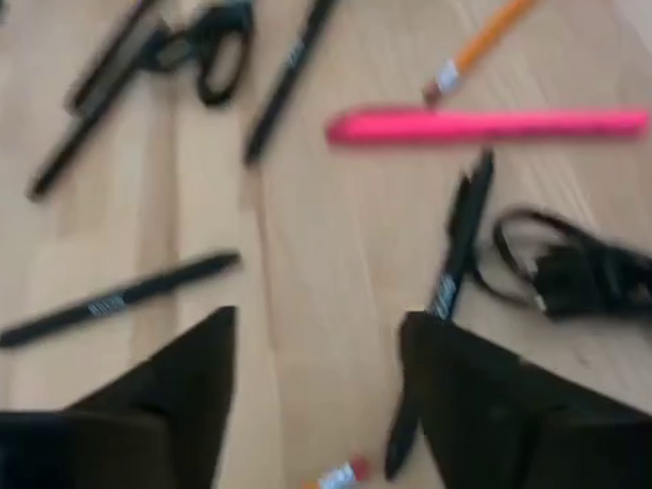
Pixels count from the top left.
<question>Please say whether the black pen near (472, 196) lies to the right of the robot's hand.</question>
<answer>yes</answer>
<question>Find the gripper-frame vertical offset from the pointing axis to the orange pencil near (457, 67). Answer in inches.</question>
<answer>You'd move 2.5 in up.</answer>
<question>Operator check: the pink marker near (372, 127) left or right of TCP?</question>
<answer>Confirmed: right.</answer>
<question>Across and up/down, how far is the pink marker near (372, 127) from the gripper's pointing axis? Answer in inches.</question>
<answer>Shift 1.4 in right and 1.4 in up.</answer>
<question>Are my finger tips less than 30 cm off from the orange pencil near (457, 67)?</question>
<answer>yes</answer>
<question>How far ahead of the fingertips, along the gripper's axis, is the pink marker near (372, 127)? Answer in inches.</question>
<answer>Around 4.9 in forward.</answer>
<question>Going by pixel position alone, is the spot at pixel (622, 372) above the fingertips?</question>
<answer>No.</answer>
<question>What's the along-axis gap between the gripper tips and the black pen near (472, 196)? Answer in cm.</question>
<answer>About 8.8 cm.</answer>
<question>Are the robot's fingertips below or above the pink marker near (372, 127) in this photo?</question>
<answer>In the photo, the robot's fingertips are below the pink marker near (372, 127).</answer>
